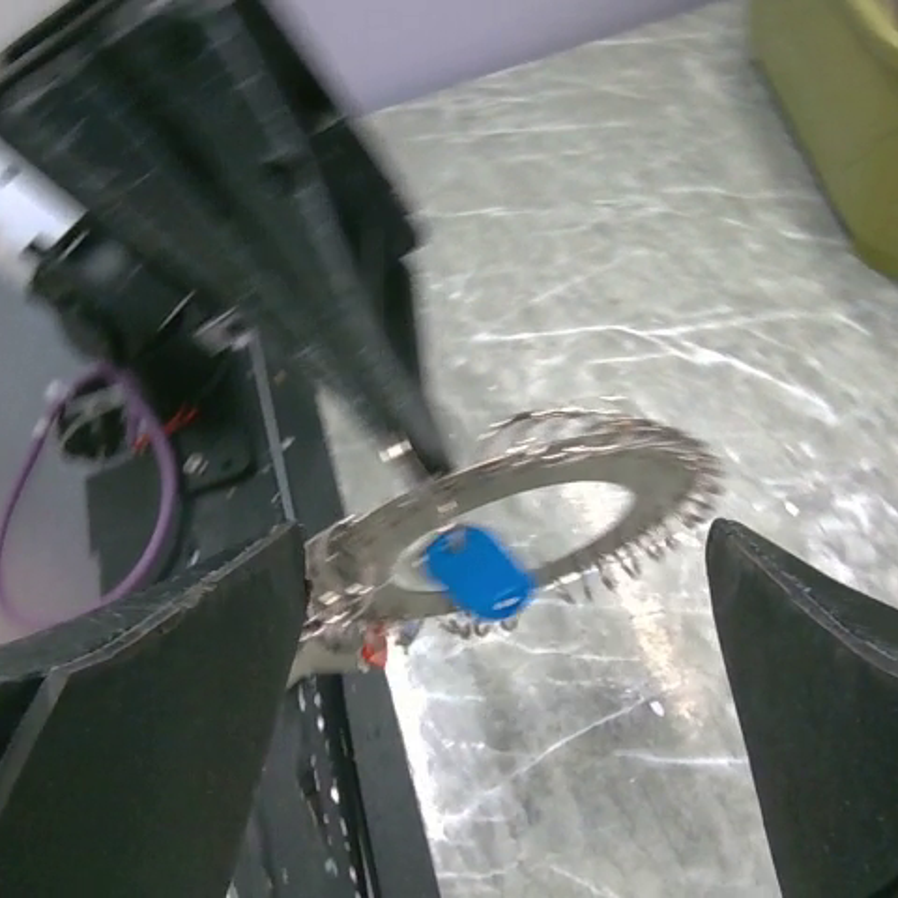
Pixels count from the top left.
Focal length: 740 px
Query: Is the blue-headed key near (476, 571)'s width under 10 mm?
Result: no
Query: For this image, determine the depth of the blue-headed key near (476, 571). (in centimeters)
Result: Looks like 20.3 cm.
